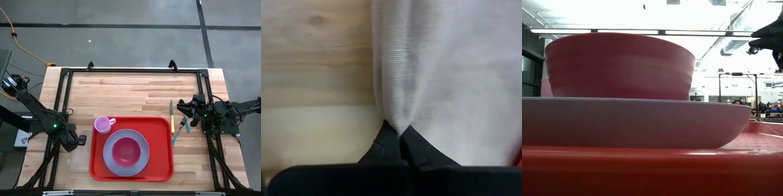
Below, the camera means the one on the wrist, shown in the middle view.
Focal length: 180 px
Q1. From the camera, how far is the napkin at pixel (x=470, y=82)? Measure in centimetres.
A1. I'd estimate 10.2 cm.

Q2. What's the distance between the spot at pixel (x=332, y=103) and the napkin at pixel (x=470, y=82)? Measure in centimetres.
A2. They're about 8.0 cm apart.

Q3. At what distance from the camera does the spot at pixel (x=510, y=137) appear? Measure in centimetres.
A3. 12.2 cm or so.

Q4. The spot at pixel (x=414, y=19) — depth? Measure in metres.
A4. That's 0.081 m.

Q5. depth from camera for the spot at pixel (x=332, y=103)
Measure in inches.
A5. Roughly 3.9 in from the viewpoint.

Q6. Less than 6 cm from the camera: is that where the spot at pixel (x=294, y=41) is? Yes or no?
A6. No.

